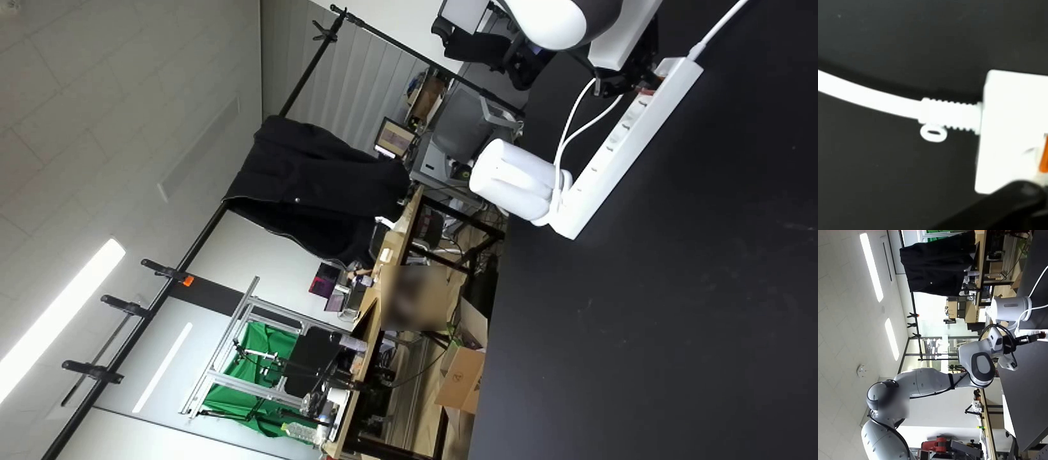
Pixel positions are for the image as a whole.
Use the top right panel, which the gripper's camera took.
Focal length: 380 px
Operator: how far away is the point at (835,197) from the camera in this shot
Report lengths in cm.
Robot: About 25.3 cm
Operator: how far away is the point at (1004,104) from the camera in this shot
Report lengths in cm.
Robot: About 17.1 cm
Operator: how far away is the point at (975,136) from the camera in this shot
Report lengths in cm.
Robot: About 21.4 cm
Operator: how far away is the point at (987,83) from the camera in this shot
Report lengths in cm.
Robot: About 17.8 cm
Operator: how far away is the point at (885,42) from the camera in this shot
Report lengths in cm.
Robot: About 19.2 cm
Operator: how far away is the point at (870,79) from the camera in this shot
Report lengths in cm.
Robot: About 20.4 cm
